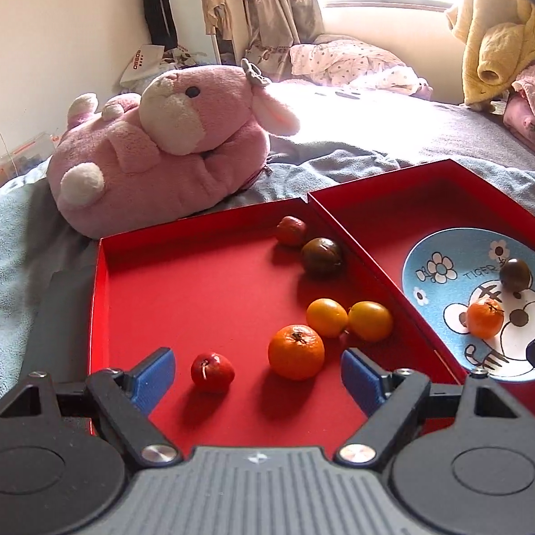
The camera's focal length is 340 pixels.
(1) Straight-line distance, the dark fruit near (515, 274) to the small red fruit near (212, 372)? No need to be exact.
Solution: 31 centimeters
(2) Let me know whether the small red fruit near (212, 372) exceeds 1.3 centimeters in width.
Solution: yes
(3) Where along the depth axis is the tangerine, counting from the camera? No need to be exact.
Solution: 25 centimeters
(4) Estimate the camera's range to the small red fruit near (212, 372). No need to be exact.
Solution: 22 centimeters
